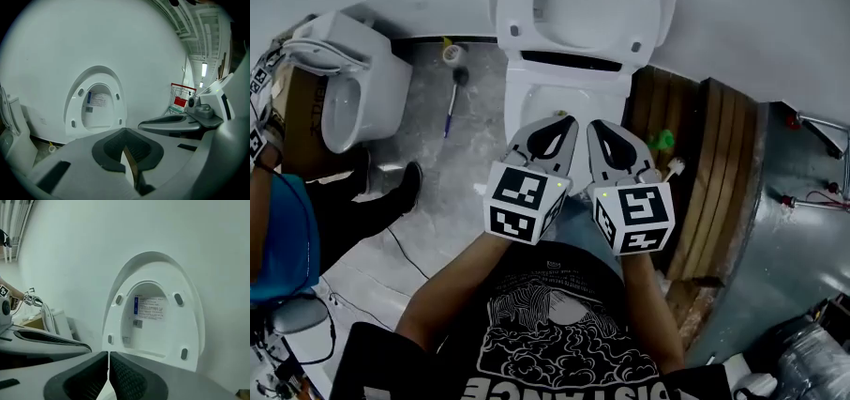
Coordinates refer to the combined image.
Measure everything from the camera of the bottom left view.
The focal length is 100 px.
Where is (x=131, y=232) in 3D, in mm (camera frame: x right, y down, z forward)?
(44, -345, 473)

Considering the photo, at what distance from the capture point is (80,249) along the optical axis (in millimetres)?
688

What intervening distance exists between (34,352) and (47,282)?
1499mm

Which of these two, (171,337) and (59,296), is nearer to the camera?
(171,337)

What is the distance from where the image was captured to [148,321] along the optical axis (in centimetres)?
44.2

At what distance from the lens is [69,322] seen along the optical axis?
3.392 ft

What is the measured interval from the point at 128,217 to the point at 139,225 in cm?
8.4

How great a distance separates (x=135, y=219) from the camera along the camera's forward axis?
0.44 meters

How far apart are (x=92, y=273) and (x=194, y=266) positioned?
602mm

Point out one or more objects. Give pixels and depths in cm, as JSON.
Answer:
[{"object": "sticker", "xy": [151, 308], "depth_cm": 43.5}]

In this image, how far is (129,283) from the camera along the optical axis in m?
0.42

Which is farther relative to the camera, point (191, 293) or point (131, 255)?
point (131, 255)

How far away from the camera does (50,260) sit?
0.98m

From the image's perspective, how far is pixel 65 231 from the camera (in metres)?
0.74

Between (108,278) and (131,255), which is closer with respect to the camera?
(131,255)

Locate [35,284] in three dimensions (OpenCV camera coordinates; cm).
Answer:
(-176.5, -34.2, 152.7)

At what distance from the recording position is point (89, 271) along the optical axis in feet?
2.26

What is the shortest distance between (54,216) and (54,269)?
24.72 inches
